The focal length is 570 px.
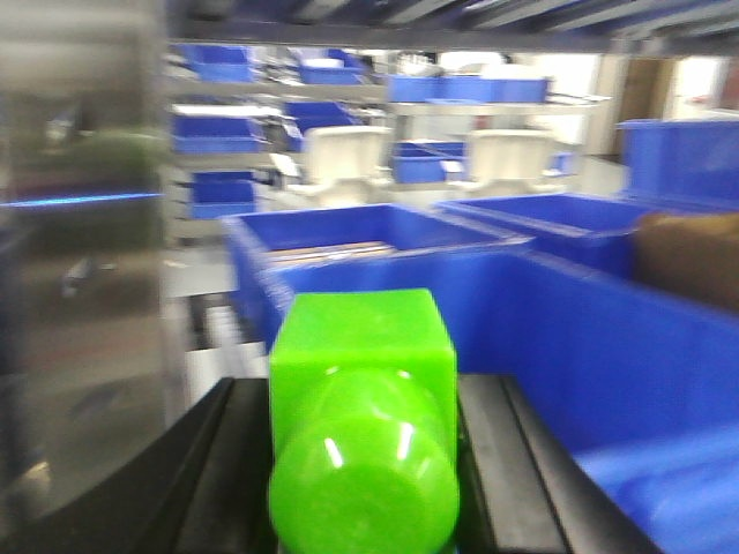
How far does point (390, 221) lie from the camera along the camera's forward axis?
1101mm

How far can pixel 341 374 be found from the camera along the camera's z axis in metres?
0.093

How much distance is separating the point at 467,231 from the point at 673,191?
0.549 meters

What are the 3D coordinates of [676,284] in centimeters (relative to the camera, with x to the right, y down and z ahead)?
(41.6, 4.3, 73.8)

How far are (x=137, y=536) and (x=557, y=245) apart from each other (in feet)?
2.766

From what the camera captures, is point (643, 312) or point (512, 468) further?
point (643, 312)

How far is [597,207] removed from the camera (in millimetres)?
1149

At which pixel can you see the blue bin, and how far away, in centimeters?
(553, 334), 63.0 centimeters

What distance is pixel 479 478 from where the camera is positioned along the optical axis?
8.2 cm

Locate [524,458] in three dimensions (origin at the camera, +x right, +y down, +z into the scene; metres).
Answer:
(0.025, 0.031, 0.085)

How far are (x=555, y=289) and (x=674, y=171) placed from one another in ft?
2.299

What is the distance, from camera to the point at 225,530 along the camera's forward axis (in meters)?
0.078

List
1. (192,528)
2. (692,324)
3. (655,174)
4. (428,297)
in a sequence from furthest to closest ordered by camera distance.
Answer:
(655,174)
(692,324)
(428,297)
(192,528)

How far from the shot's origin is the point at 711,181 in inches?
42.70

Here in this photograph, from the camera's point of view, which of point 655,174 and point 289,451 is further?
point 655,174

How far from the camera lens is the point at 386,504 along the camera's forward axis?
80 mm

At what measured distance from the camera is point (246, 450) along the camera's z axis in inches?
3.66

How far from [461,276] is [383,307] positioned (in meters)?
0.583
